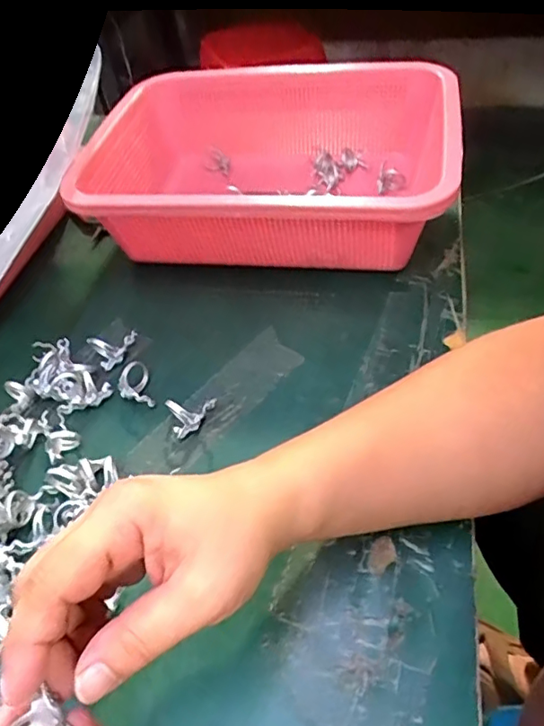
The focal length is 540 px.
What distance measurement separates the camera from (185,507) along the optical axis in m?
0.215

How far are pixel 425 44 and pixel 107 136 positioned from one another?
1.072 m

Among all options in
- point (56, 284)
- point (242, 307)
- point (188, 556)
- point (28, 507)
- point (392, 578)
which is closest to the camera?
point (188, 556)

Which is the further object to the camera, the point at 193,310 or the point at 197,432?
the point at 193,310

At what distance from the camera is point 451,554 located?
296 millimetres

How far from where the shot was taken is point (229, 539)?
8.48 inches

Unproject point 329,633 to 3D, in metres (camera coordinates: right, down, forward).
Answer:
(0.029, 0.137, 0.277)

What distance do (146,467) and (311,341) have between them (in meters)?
0.148

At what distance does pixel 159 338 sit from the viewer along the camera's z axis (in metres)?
0.425

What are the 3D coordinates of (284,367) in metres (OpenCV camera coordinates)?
(0.009, 0.004, 0.392)

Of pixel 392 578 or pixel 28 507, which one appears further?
pixel 28 507

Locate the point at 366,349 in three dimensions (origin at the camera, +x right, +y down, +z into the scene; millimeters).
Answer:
(69, -10, 395)

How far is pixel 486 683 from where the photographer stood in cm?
68.4

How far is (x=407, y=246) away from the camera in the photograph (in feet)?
1.332

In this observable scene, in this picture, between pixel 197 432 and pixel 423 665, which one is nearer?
pixel 423 665

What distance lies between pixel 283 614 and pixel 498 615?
633mm

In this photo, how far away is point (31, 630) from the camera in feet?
0.613

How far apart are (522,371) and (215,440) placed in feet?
0.620

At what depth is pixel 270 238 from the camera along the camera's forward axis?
0.413 meters

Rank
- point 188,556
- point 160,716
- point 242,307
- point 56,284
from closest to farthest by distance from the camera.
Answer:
point 188,556, point 160,716, point 242,307, point 56,284

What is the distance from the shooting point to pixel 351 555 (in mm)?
301

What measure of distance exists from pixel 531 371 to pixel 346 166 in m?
0.297

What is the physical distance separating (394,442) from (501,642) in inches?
24.34
